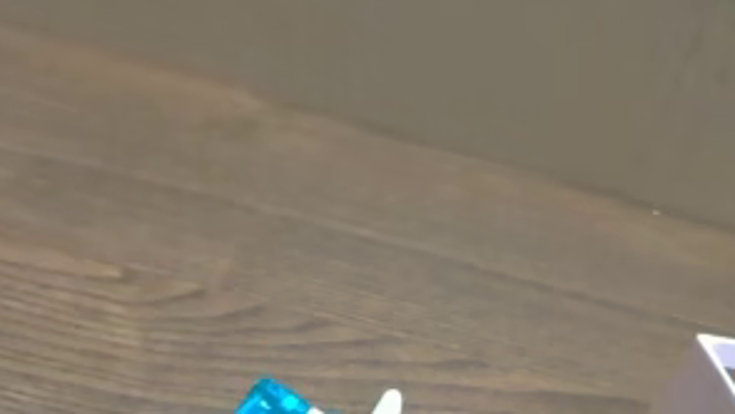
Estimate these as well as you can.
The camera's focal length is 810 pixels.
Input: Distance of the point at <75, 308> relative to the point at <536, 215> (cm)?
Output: 32.5 centimetres.
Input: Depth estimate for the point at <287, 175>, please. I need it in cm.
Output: 51.5 centimetres.
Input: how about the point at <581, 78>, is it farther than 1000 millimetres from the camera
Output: No.
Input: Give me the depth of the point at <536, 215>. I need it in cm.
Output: 56.6 centimetres.
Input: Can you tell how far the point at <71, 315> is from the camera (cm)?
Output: 35.3 centimetres.
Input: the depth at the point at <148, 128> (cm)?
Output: 51.6 centimetres.
